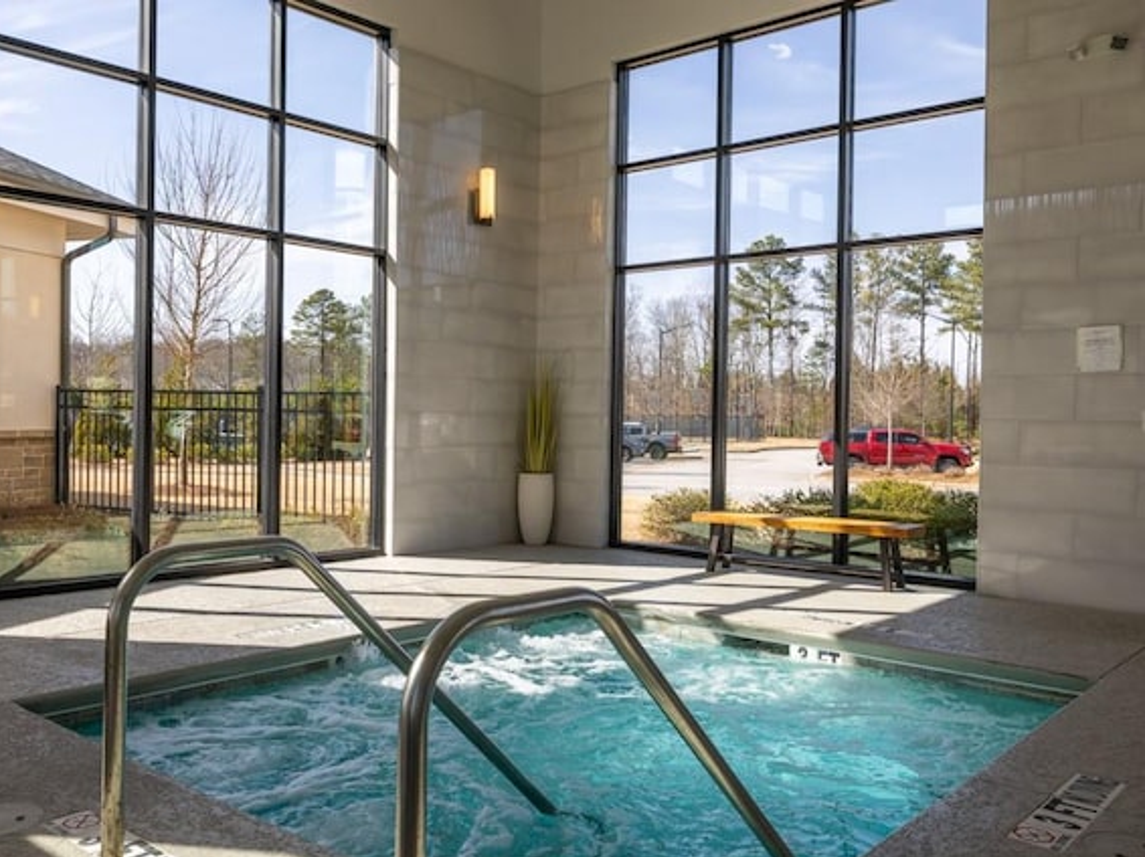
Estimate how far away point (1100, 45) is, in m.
5.46
